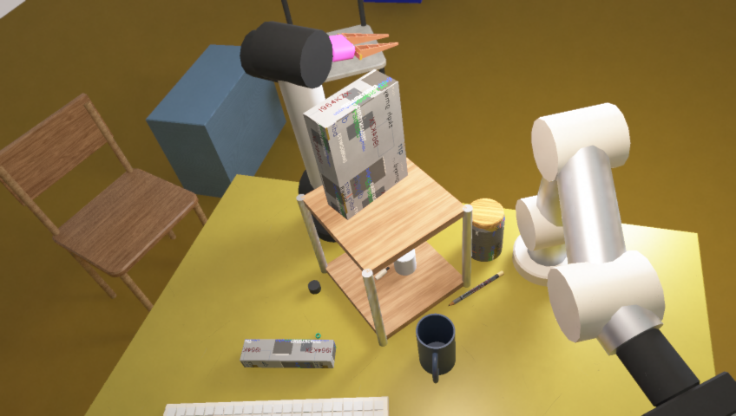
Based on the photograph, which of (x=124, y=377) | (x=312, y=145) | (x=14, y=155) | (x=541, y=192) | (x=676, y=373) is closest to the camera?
(x=676, y=373)

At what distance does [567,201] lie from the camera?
0.788m

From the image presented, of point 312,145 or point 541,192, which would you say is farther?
point 541,192

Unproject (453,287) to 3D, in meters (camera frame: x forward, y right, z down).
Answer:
(1.109, 0.180, 0.168)

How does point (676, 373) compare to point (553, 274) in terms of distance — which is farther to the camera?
point (553, 274)

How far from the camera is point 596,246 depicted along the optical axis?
2.392 ft

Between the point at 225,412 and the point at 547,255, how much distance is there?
69.9 cm

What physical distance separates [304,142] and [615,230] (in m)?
0.595

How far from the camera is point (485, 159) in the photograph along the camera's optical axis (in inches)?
105.08

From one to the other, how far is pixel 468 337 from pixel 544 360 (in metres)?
0.148

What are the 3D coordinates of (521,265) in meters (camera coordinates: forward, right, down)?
(1.104, 0.322, 0.121)

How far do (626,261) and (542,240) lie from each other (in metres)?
0.288

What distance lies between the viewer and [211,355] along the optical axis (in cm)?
109.4

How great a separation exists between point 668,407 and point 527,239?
45.5 cm

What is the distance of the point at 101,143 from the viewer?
209.5 cm

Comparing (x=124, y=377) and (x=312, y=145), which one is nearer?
(x=312, y=145)

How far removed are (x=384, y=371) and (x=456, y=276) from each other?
25.4 cm

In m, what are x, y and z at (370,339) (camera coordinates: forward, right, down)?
(1.072, 0.004, 0.268)

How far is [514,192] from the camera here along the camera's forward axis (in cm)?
249.6

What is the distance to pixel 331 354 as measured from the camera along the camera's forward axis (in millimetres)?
1025

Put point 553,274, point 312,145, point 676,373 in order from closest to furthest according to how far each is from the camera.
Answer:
point 676,373 < point 553,274 < point 312,145

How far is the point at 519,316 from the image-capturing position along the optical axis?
1062 millimetres

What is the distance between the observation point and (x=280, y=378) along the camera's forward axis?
3.414 feet
